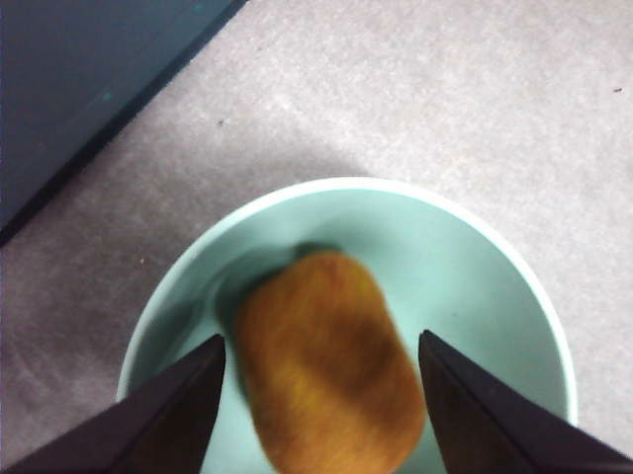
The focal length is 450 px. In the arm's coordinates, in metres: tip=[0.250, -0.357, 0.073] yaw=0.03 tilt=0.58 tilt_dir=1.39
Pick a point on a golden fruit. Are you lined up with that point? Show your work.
Golden fruit: at (326, 366)
Where the gripper would land: (325, 345)
Offset right in the image ≈ 0.000 m
Offset up in the image ≈ -0.006 m
Image right, in the arm's axes = (cos(yaw), sin(yaw)) = (cos(0.03), sin(0.03)) = (1.000, 0.030)
Image up, in the arm's axes = (-sin(yaw), cos(yaw)) = (-0.030, 1.000)
Move = offset right * image right + offset up * image up = 0.000 * (1.000, 0.030) + (-0.006) * (-0.030, 1.000) = (0.000, -0.006) m
New position = tip + move = (0.250, -0.357) + (0.000, -0.006) = (0.250, -0.363) m
Distance to move = sqrt(0.000^2 + (-0.006)^2) = 0.006 m
Lined up (within 0.02 m)? 0.006 < 0.02, so yes
